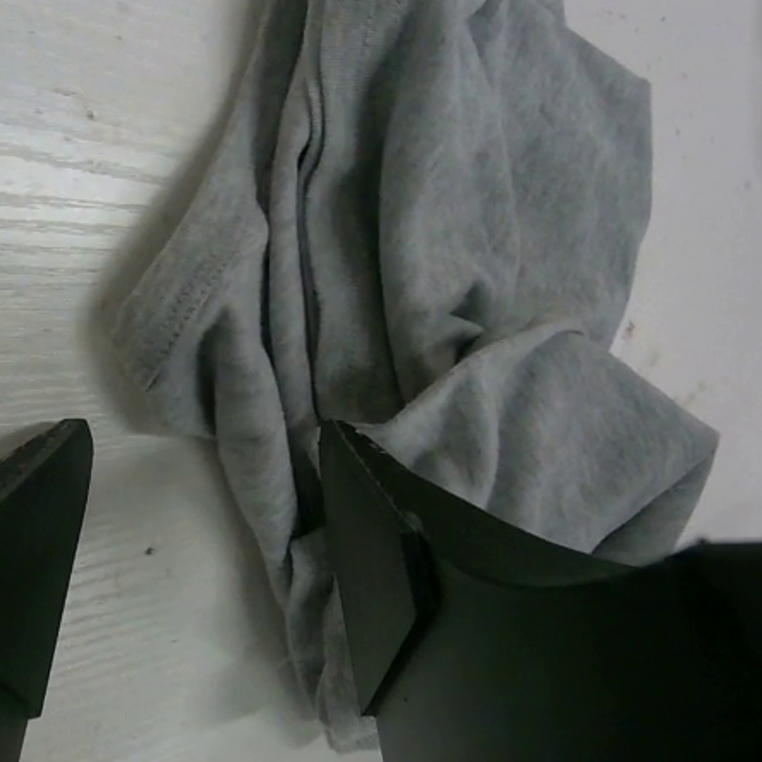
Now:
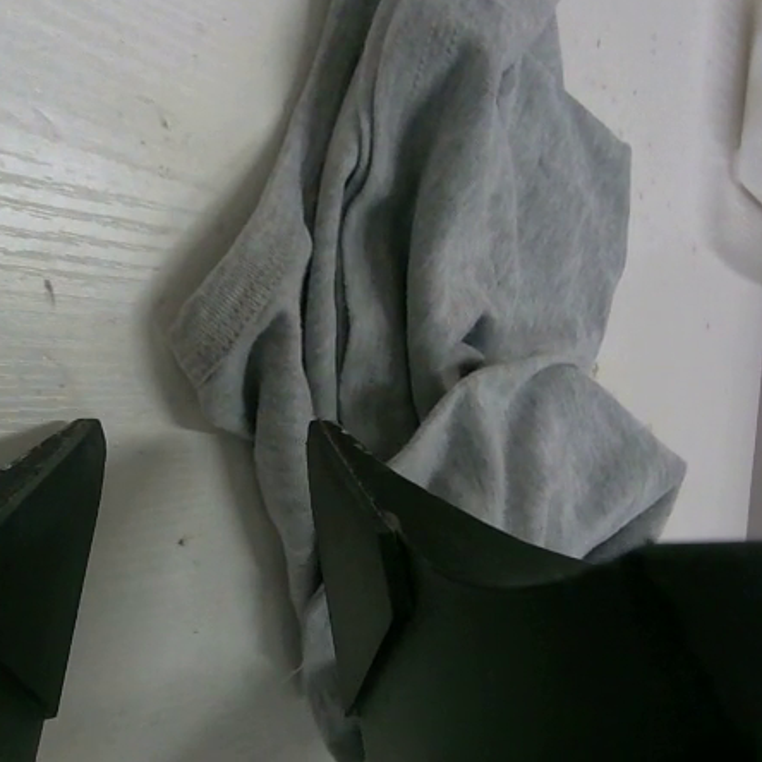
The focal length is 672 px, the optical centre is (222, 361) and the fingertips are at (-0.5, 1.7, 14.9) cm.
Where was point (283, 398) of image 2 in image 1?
[236, 397]
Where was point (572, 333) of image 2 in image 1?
[591, 295]
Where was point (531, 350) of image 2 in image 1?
[537, 319]
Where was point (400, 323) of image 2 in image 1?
[378, 303]
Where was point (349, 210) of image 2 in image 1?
[309, 186]
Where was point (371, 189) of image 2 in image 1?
[329, 162]
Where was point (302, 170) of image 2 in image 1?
[254, 149]
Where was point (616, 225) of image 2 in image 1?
[638, 171]
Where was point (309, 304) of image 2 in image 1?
[271, 292]
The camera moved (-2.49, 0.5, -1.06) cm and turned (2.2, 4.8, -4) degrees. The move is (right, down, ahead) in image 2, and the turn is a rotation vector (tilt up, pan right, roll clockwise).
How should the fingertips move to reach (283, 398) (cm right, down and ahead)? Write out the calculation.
Match in image 1: (236, 397)
Lens distortion: small
With the camera's turn undone = (236, 397) rotated by (-2.2, -4.8, 4) degrees = (176, 422)
Disparity in x = 176 - 283 = -107 px
Pixels from centre = 176 - 222 = -46 px
Depth = (focal length · move right - pixels from centre · move ahead) / disparity = (672 · (-2.49) - (-46) · (-1.06)) / (-107) = (-1673.28 - 48.76) / (-107) = -1722.04 / (-107) = 16.1 cm
Right of the camera = (x - centre x) · depth / focal length = (283 - 222) · 16.1 / 672 = 1.5 cm
Down from the camera = (y - centre y) · depth / focal length = (398 - 361) · 16.1 / 672 = 0.9 cm
From the fingertips = (right, down, depth) - fingertips = (1.5, 0.9, 16.1) - (-0.5, 1.7, 14.9) = (2.0, -0.8, 1.2) cm
Would closing now pinch that exact spot? maybe
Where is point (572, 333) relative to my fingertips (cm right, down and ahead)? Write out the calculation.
Match in image 1: (591, 295)
Lens distortion: small
With the camera's turn undone = (591, 295) rotated by (-2.2, -4.8, 4) degrees = (523, 346)
Disparity in x = 523 - 572 = -49 px
Pixels from centre = 523 - 222 = 301 px
Depth = (focal length · move right - pixels from centre · move ahead) / disparity = (672 · (-2.49) - 301 · (-1.06)) / (-49) = (-1673.28 - (-319.06)) / (-49) = -1354.22 / (-49) = 27.6 cm
Right of the camera = (x - centre x) · depth / focal length = (572 - 222) · 27.6 / 672 = 14.4 cm
Down from the camera = (y - centre y) · depth / focal length = (333 - 361) · 27.6 / 672 = -1.2 cm
From the fingertips = (right, down, depth) - fingertips = (14.4, -1.2, 27.6) - (-0.5, 1.7, 14.9) = (14.9, -2.9, 12.7) cm
Would closing now pinch that exact spot? no
